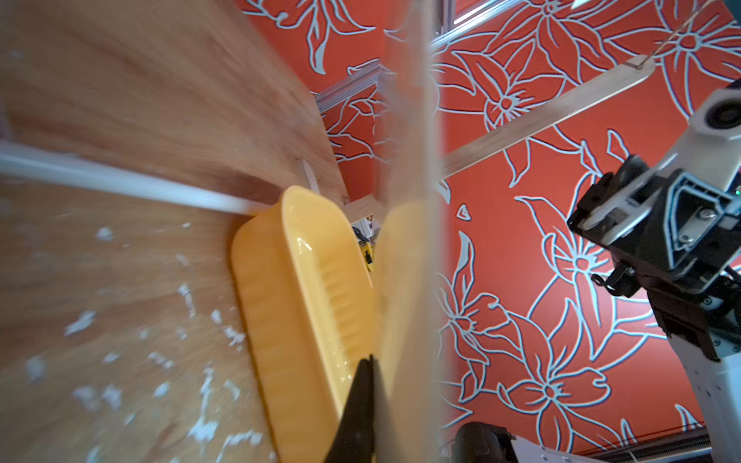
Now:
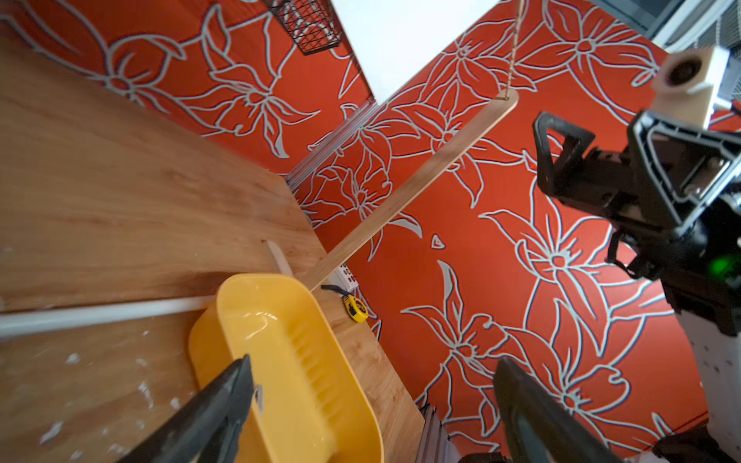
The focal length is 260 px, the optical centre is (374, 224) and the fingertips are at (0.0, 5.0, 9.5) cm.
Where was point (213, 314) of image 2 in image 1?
[273, 224]
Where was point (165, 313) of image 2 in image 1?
[208, 207]
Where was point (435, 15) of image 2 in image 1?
out of view
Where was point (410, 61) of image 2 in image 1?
out of view
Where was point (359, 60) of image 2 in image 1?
out of view
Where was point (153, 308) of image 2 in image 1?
[196, 198]
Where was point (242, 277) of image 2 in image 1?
[302, 191]
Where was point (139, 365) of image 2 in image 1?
[179, 263]
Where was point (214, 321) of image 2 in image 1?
[275, 233]
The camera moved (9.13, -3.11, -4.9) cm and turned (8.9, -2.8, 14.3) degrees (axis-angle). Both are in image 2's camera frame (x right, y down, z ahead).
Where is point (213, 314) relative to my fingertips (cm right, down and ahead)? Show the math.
In image 1: (273, 224)
Lens distortion: small
Corrected for the turn = (273, 224) rotated by (-8.9, 2.8, -14.3) degrees = (294, 288)
Parallax in x = 294 − 213 = 81 px
Pixels from centre = 294 − 374 = -80 px
Depth = (focal length × move right − pixels from centre × move ahead) / parallax = (260 × 9.13 − (-80) × (-4.9)) / 81 = (2373.8 − 392) / 81 = 1981.8 / 81 = 24.5 cm
Right of the camera ≈ -15.3 cm
Down from the camera ≈ 8.0 cm
Offset = (right, down, depth) − fingertips = (-15.3, 8.0, 24.5) − (0.0, 5.0, 9.5) = (-15.3, 3.0, 15.0) cm
Would closing now pinch that exact spot? no
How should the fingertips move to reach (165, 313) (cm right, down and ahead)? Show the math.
In image 1: (208, 207)
Lens distortion: small
Corrected for the turn = (208, 207) rotated by (-8.9, 2.8, -14.3) degrees = (229, 286)
Parallax in x = 229 − 165 = 64 px
Pixels from centre = 229 − 374 = -145 px
Depth = (focal length × move right − pixels from centre × move ahead) / parallax = (260 × 9.13 − (-145) × (-4.9)) / 64 = (2373.8 − 710.5) / 64 = 1663.3 / 64 = 26.0 cm
Right of the camera ≈ -21.0 cm
Down from the camera ≈ 8.3 cm
Offset = (right, down, depth) − fingertips = (-21.0, 8.3, 26.0) − (0.0, 5.0, 9.5) = (-21.0, 3.3, 16.5) cm
Would closing now pinch that exact spot? no
